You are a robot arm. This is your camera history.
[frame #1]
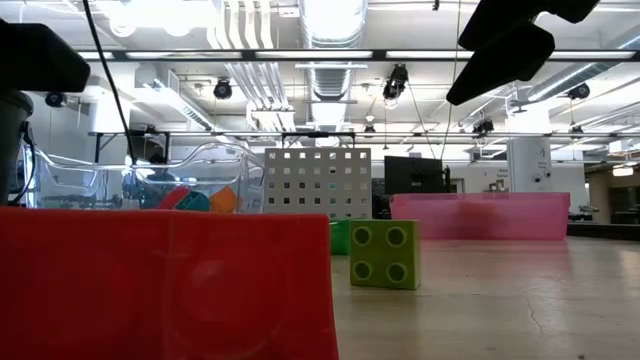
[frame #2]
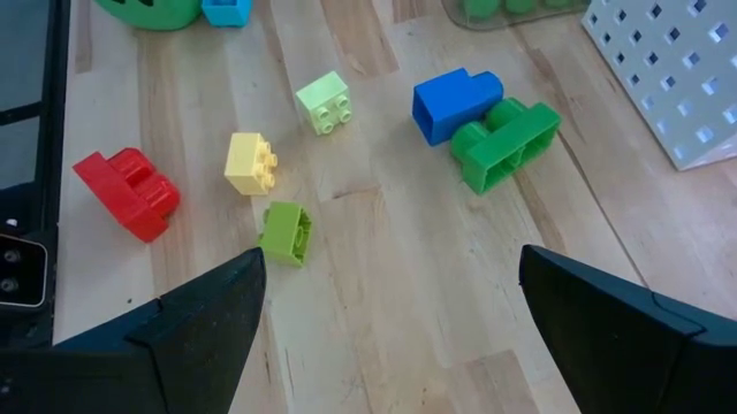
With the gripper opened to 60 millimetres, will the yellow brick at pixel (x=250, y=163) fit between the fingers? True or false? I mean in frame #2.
true

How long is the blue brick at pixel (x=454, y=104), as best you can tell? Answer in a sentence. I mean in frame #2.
Measured end to end, the blue brick at pixel (x=454, y=104) is approximately 61 millimetres.

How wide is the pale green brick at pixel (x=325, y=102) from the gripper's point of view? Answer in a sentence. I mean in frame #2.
A grasp on the pale green brick at pixel (x=325, y=102) requires a jaw opening of about 36 millimetres.

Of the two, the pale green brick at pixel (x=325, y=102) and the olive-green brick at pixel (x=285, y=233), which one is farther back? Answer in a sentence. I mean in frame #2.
Comparing the pale green brick at pixel (x=325, y=102) with the olive-green brick at pixel (x=285, y=233), the object at greater depth is the pale green brick.

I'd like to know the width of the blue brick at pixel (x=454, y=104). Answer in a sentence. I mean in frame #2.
To grasp the blue brick at pixel (x=454, y=104), the gripper must open about 37 millimetres.

